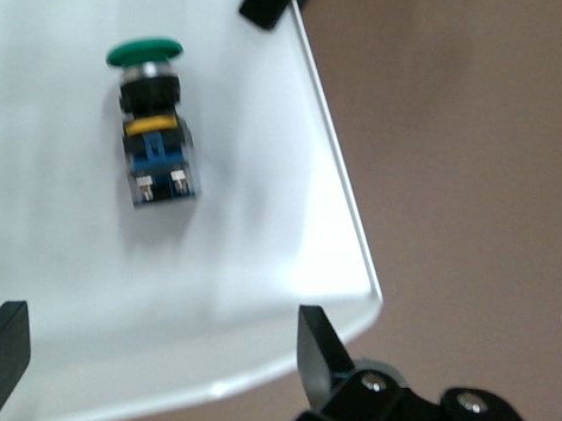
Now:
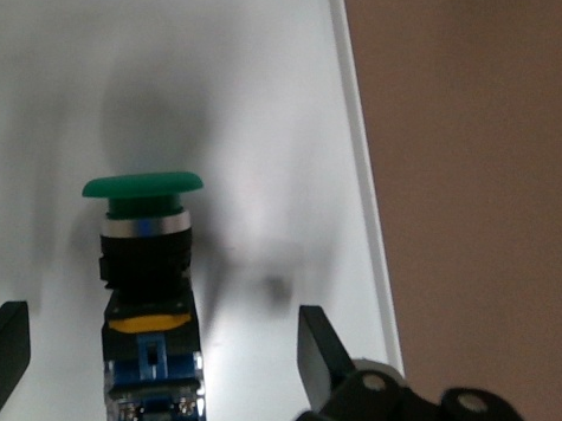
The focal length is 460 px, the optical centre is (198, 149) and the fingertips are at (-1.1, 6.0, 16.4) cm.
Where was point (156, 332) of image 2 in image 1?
[155, 131]
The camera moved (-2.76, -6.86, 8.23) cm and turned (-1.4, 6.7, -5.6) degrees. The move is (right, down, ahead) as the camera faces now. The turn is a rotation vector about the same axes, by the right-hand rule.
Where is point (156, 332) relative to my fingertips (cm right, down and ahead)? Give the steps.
In image 1: (155, 131)
Lens distortion: small
Corrected for the turn = (155, 131) rotated by (1.4, -6.7, 5.6) degrees = (102, 112)
Disparity in y = 112 - 332 = -220 px
Pixels from centre = 112 - 149 = -37 px
Depth = (focal length · move down - pixels from centre · move ahead) / disparity = (460 · (-6.86) - (-37) · 8.23) / (-220) = (-3155.6 - (-304.51)) / (-220) = -2851.09 / (-220) = 13.0 cm
Right of the camera = (x - centre x) · depth / focal length = (156 - 198) · 13.0 / 460 = -1.2 cm
Down from the camera = (y - centre y) · depth / focal length = (332 - 149) · 13.0 / 460 = 5.2 cm
From the fingertips = (right, down, depth) - fingertips = (-1.2, 5.2, 13.0) - (-1.1, 6.0, 16.4) = (-0.1, -0.8, -3.4) cm
Is that point where the fingertips would close? maybe
